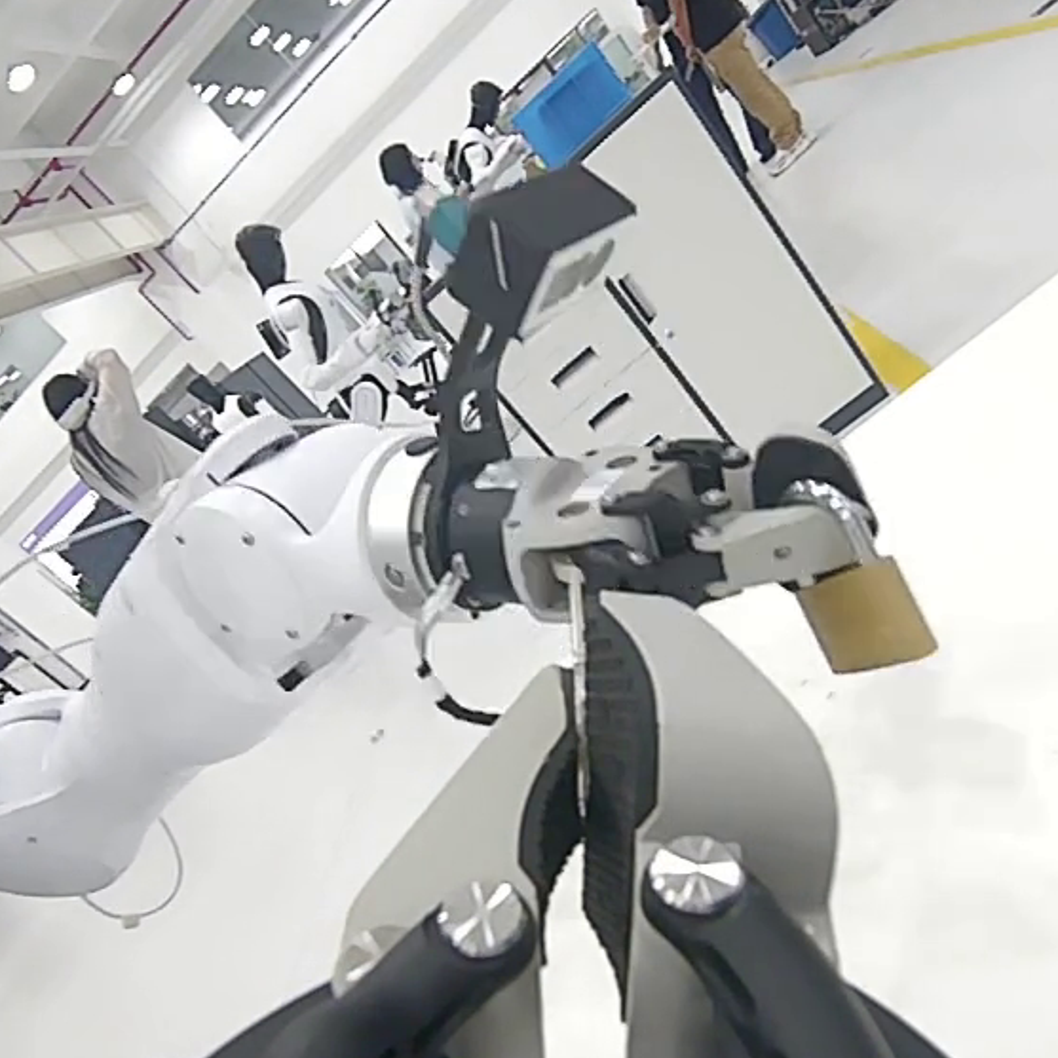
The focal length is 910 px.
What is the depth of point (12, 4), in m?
4.570
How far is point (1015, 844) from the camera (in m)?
0.306
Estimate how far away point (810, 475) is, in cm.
30.5
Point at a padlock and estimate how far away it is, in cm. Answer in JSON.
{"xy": [867, 618], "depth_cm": 29.4}
